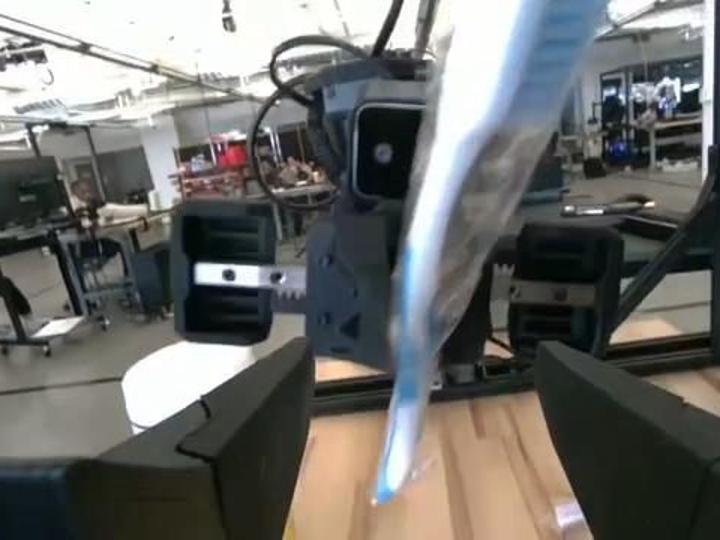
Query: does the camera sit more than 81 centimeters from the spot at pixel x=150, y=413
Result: no
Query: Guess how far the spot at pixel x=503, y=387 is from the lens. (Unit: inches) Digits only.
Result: 26.5
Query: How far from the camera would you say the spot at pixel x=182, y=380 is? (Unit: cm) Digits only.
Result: 38.2
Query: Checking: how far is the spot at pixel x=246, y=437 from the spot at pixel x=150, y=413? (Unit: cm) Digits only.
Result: 34.3
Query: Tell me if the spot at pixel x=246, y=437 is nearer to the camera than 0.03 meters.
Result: no
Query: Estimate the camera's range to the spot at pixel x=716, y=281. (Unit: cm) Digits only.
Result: 60.7
